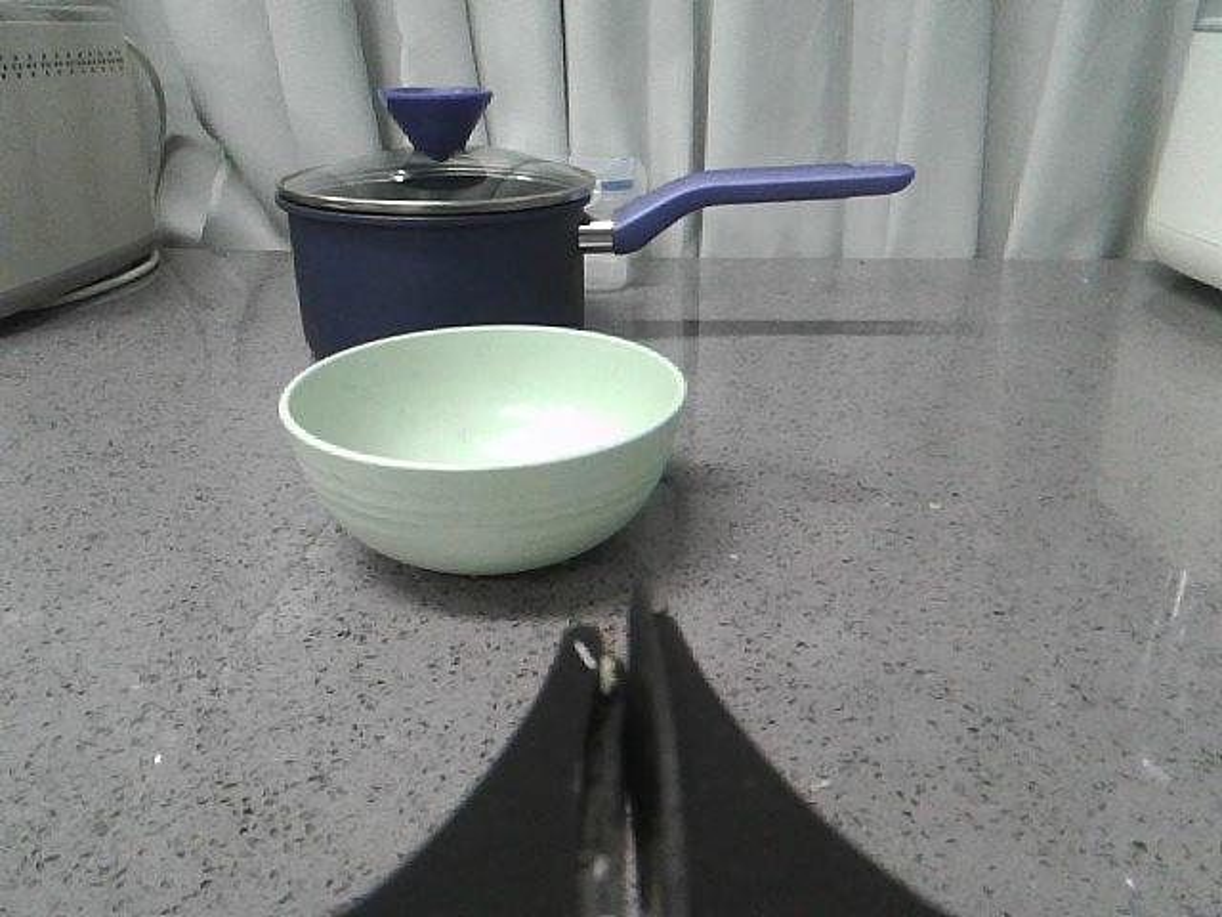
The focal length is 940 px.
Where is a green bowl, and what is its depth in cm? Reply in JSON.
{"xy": [482, 447], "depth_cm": 37.7}
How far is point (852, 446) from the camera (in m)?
0.406
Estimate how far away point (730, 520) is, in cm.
34.6
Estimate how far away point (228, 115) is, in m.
0.744
